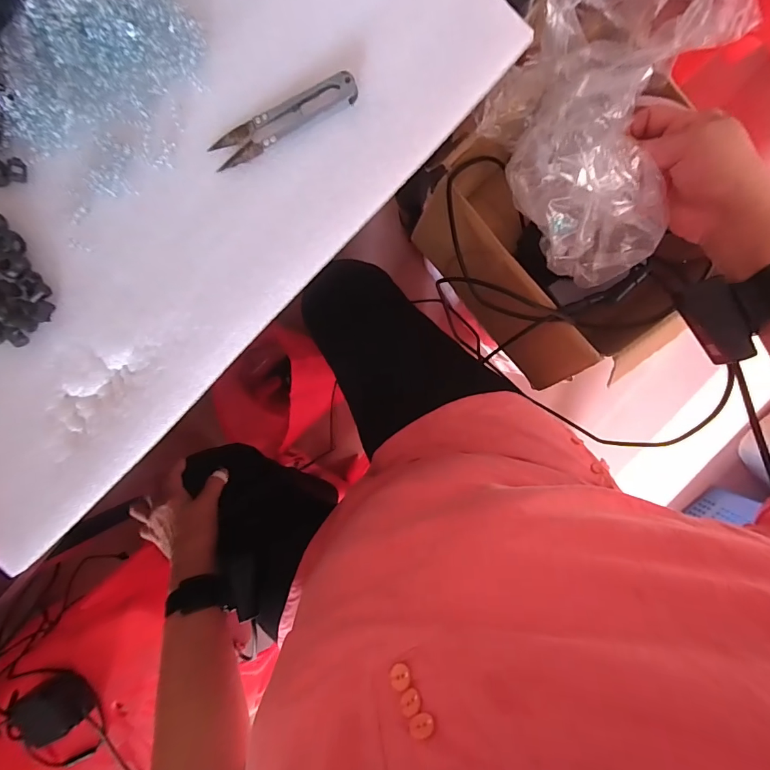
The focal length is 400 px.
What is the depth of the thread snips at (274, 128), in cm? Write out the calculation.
Opposite edges: (218, 168), (358, 90)
True size ≈ 10.3 cm
Apparent size = √((358 − 218)² + (168 − 90)²) = 160 px
Distance from the camera = focal length × true size / apparent size = 400 × 10.3 / 160 = 25.8 cm
